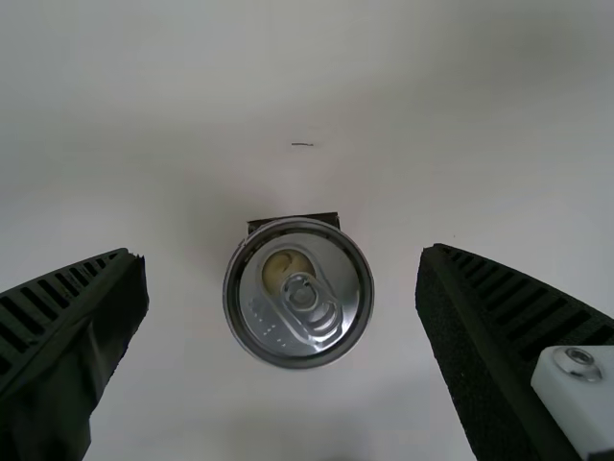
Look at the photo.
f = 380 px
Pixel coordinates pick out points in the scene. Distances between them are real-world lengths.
* **straight-line distance the point at (188,110) to the point at (345,437):** 27.7 cm
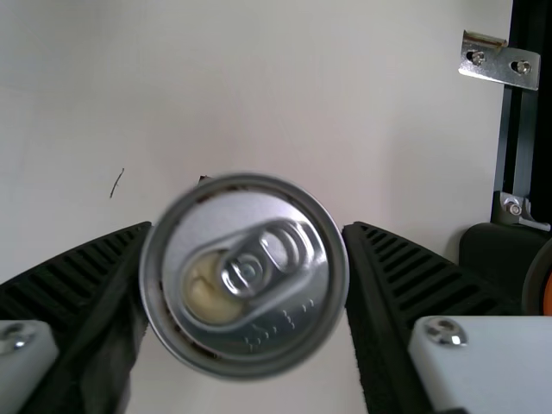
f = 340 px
* **straight-line distance the point at (450,93) to the point at (180,252):** 26.3 cm
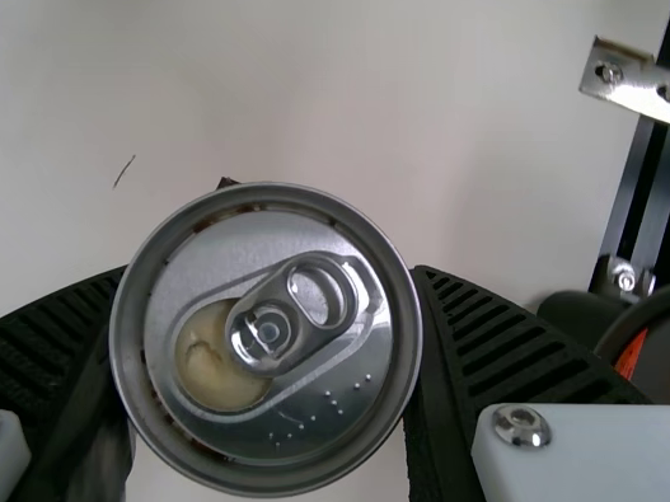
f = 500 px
* **straight-line distance the point at (296,483) to the point at (603,87):** 31.2 cm
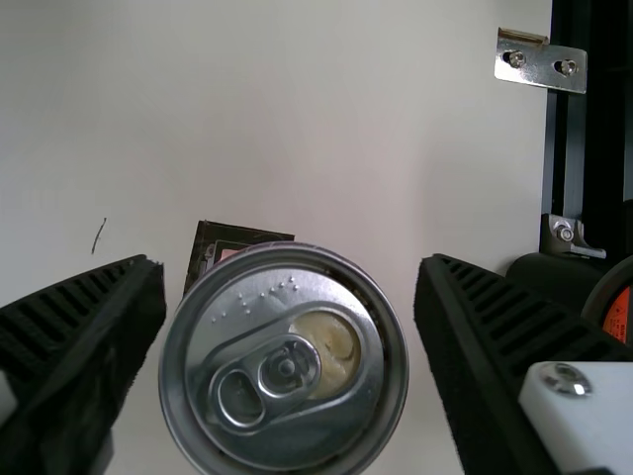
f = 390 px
* **straight-line distance the point at (106,144) to the point at (357,205):** 15.9 cm
